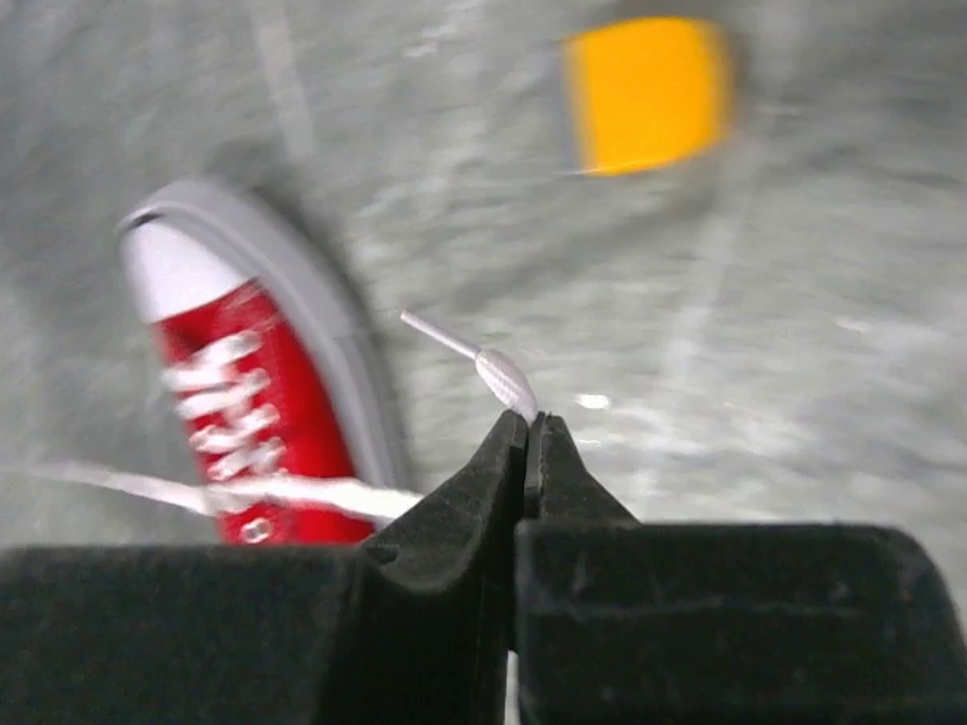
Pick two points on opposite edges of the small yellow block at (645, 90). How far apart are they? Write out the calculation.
Real size ≈ 4.3 cm
Opposite edges: (637, 17), (655, 168)
Size in pixels = √((655 - 637)² + (168 - 17)²) = 152 px
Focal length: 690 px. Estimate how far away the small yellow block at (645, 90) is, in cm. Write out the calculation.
Distance = focal length × real size / size in pixels = 690 × 4.3 / 152 = 19.5 cm
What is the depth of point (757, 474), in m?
0.248
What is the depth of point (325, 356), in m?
0.286
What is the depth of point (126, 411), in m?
0.409
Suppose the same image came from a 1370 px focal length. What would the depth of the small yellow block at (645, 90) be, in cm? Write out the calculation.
Distance = focal length × real size / size in pixels = 1370 × 4.3 / 152 = 38.8 cm
